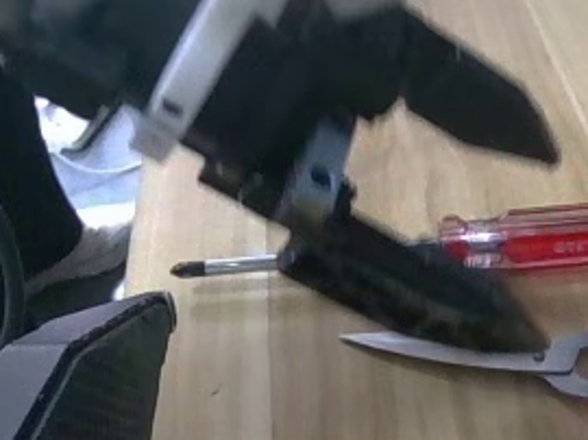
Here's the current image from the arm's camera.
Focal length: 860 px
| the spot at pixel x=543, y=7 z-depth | 41.0 cm. |
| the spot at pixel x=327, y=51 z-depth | 20.3 cm. |
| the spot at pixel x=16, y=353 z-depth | 8.3 cm. |
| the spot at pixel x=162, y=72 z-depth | 20.4 cm. |
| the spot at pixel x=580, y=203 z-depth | 31.3 cm. |
